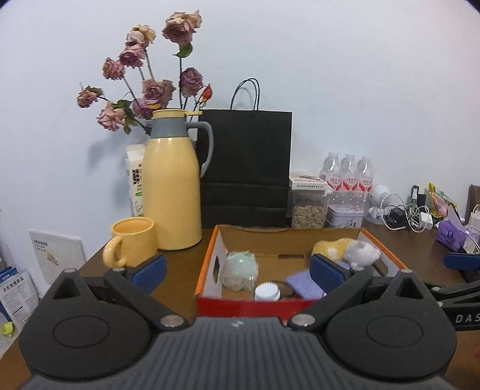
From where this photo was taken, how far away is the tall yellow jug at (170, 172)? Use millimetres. 447 millimetres
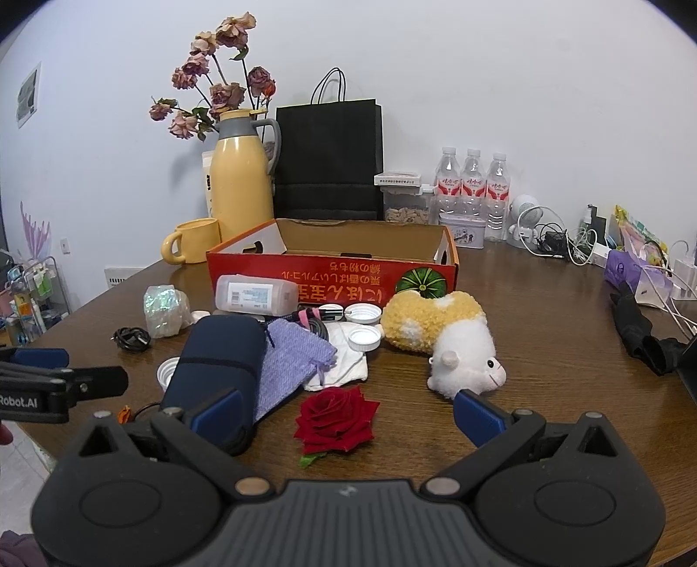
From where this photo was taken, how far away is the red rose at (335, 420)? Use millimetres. 205 millimetres
